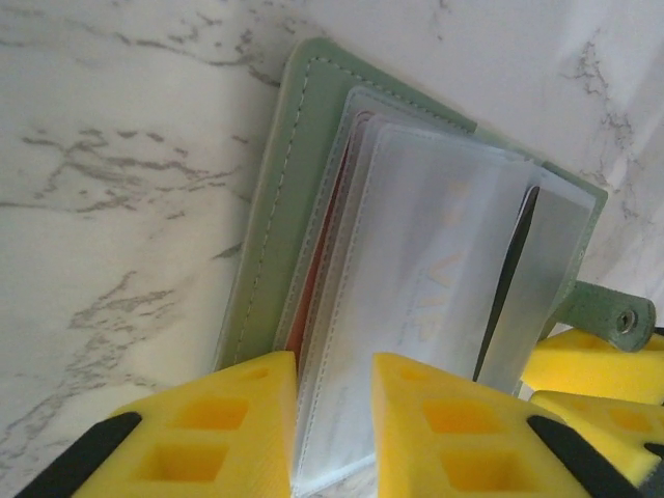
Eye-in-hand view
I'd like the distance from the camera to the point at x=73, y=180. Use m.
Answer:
0.063 metres.
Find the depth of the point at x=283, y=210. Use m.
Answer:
0.083 metres.
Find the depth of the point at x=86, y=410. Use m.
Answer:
0.077 metres.
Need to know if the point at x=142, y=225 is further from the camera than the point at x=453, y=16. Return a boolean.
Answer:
False
